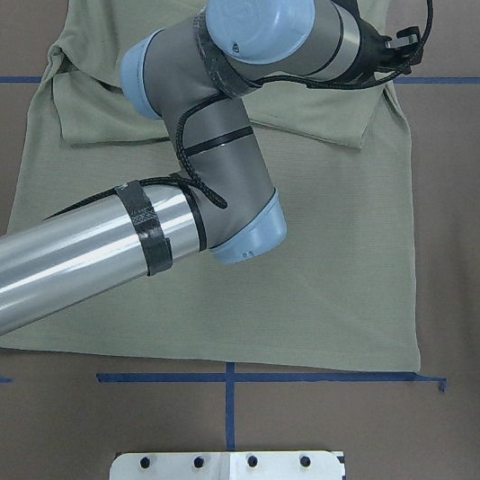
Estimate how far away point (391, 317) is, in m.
0.781
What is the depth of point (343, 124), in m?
0.872
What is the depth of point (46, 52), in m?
0.907
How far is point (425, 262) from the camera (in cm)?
80.7
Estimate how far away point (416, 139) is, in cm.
86.5
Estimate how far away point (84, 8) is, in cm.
92.5
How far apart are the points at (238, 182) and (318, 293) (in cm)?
29.7
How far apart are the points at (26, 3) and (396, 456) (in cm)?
79.3
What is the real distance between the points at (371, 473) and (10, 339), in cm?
45.4
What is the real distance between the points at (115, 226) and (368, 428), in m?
0.426
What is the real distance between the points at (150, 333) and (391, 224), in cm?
33.7
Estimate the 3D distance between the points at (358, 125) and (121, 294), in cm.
38.9
